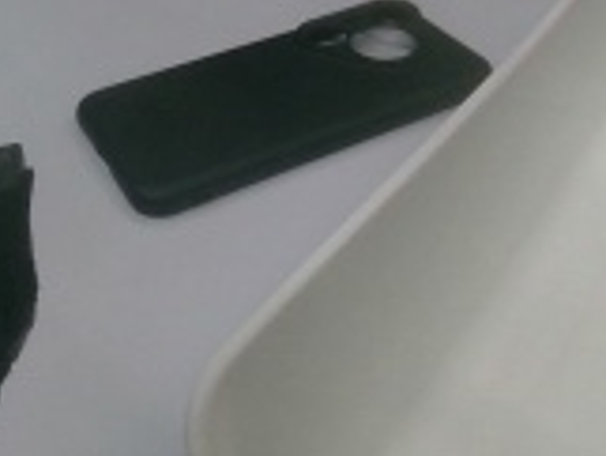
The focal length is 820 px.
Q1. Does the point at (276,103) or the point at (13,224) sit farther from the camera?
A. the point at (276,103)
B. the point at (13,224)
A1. A. the point at (276,103)

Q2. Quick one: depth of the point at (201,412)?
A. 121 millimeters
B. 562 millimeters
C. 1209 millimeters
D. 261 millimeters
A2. A. 121 millimeters

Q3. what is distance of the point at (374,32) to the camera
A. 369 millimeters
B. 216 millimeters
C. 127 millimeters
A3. A. 369 millimeters

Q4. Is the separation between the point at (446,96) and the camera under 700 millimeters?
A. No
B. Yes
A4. B. Yes

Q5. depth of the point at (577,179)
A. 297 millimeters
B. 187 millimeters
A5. A. 297 millimeters

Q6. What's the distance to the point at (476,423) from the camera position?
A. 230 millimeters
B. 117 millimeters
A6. A. 230 millimeters

